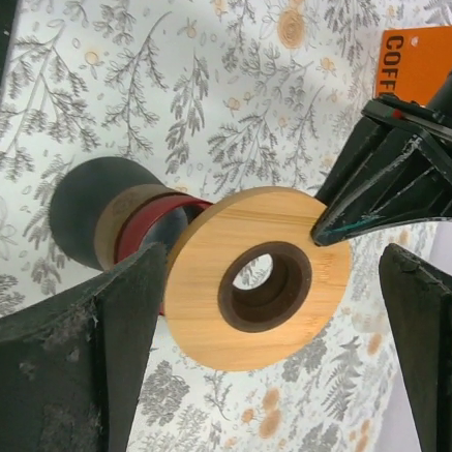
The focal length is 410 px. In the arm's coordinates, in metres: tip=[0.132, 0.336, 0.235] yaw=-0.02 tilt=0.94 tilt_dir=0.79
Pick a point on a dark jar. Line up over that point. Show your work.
Dark jar: at (88, 204)
Going straight down, the gripper lands at: (78, 177)
Gap right in the picture ≈ -0.005 m (measured in the arm's xy plane; from this camera angle, the point appears right of the landing spot)
Gap up in the picture ≈ -0.015 m
Picture right, in the arm's axes = (cos(yaw), sin(yaw)) = (cos(-0.02), sin(-0.02)) = (1.000, -0.020)
Picture up, in the arm's axes = (-sin(yaw), cos(yaw)) = (0.020, 1.000)
Move = gap right × picture right + gap up × picture up = -0.005 × (1.000, -0.020) + (-0.015) × (0.020, 1.000) = (-0.005, -0.015) m
Goal = tip + move = (0.132, 0.336) + (-0.005, -0.015) = (0.127, 0.321) m
Distance to move = √((-0.005)² + (-0.015)²) = 0.016 m
Lined up to begin with (within 0.02 m)? 0.016 < 0.02, so yes
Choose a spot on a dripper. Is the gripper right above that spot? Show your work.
Dripper: at (207, 297)
Going straight down, the gripper lands at: (78, 177)
Gap right in the picture ≈ 0.011 m
Gap up in the picture ≈ -0.046 m
Picture right, in the arm's axes = (cos(yaw), sin(yaw)) = (cos(-0.02), sin(-0.02)) = (1.000, -0.020)
Picture up, in the arm's axes = (-sin(yaw), cos(yaw)) = (0.020, 1.000)
Move = gap right × picture right + gap up × picture up = 0.011 × (1.000, -0.020) + (-0.046) × (0.020, 1.000) = (0.010, -0.046) m
Goal = tip + move = (0.132, 0.336) + (0.010, -0.046) = (0.142, 0.290) m
Distance to move = √(0.010² + (-0.046)²) = 0.047 m
Lined up (within 0.02 m)? 0.047 ≥ 0.02, so no
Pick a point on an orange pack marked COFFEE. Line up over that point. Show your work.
Orange pack marked COFFEE: at (429, 59)
Going straight down, the gripper lands at: (78, 177)
Gap right in the picture ≈ 0.388 m
Gap up in the picture ≈ 0.097 m
Picture right, in the arm's axes = (cos(yaw), sin(yaw)) = (cos(-0.02), sin(-0.02)) = (1.000, -0.020)
Picture up, in the arm's axes = (-sin(yaw), cos(yaw)) = (0.020, 1.000)
Move = gap right × picture right + gap up × picture up = 0.388 × (1.000, -0.020) + 0.097 × (0.020, 1.000) = (0.390, 0.089) m
Goal = tip + move = (0.132, 0.336) + (0.390, 0.089) = (0.522, 0.425) m
Distance to move = √(0.390² + 0.089²) = 0.400 m
Lined up to begin with (within 0.02 m)? 0.400 ≥ 0.02, so no
